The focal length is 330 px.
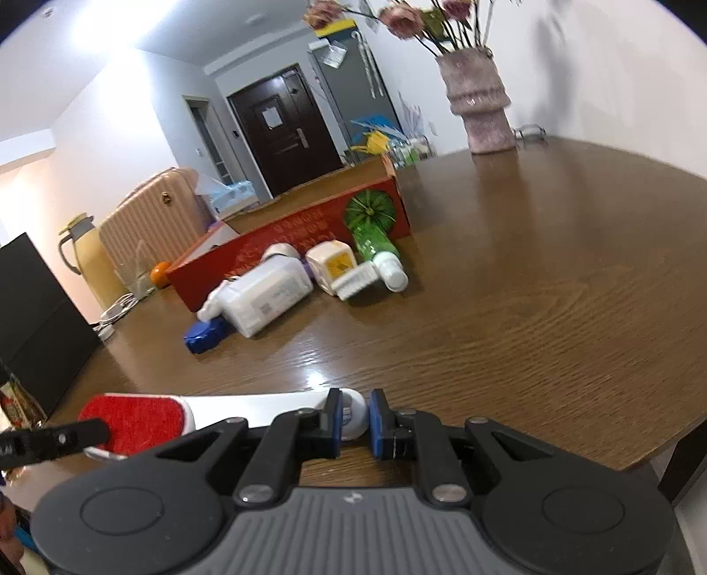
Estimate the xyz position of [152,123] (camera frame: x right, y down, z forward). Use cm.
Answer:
(-183.2, -177.4, 216.3)

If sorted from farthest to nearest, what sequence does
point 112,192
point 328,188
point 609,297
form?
point 112,192 > point 328,188 > point 609,297

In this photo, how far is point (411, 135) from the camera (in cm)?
242.1

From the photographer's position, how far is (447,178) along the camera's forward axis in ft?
1.673

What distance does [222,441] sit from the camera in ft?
0.252

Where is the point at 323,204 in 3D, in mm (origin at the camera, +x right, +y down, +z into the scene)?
(-35, -126, 346)

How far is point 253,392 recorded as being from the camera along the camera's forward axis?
0.232 metres

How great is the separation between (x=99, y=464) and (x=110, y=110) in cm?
348.9

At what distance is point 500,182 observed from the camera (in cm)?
41.3

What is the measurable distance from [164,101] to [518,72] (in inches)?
126.82

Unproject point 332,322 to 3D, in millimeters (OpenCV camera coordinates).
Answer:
(-18, 2, 270)

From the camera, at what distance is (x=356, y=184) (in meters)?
0.541

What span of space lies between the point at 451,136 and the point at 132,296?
161.8 centimetres

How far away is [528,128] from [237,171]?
13.303 ft

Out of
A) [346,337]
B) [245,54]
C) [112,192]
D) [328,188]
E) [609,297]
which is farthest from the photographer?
[245,54]

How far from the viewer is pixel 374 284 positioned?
11.76 inches

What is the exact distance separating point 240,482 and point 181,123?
3.701m

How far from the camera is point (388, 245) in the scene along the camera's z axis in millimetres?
290

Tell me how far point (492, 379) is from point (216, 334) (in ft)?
0.881

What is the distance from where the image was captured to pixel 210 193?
66.2cm

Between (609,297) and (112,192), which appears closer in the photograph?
(609,297)

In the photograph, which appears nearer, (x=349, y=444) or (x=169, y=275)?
(x=349, y=444)

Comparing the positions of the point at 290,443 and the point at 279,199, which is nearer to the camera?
the point at 290,443
